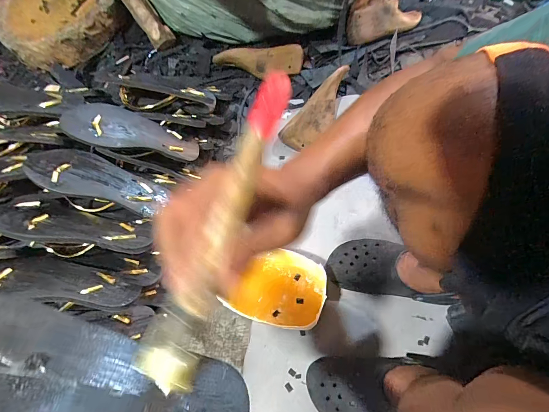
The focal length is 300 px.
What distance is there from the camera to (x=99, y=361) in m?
0.188

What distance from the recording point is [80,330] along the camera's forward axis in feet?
0.642

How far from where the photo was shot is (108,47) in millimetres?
821

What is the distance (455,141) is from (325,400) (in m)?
0.486

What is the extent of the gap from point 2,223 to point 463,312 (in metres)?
0.758

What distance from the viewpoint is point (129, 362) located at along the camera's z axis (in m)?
0.194

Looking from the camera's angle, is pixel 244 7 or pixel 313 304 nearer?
pixel 313 304

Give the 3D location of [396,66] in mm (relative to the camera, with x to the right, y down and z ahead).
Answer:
(339, -387, 828)

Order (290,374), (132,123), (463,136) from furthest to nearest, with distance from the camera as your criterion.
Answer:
(132,123), (290,374), (463,136)

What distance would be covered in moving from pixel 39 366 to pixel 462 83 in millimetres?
297

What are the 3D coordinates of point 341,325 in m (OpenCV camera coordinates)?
(0.128, 0.226, 0.567)

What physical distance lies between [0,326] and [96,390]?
0.227 feet

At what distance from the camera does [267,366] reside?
0.553 metres

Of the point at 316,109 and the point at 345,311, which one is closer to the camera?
the point at 345,311

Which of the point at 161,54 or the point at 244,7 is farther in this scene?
the point at 161,54

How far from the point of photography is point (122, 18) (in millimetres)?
801

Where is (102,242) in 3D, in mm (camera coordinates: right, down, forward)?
(-276, 59, 481)

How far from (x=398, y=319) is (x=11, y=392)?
22.09 inches

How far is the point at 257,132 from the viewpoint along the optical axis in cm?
77.9

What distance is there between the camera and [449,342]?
538 mm

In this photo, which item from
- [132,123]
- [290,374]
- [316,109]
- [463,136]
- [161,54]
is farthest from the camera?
[161,54]

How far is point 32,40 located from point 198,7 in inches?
17.33

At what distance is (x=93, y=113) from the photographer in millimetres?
561
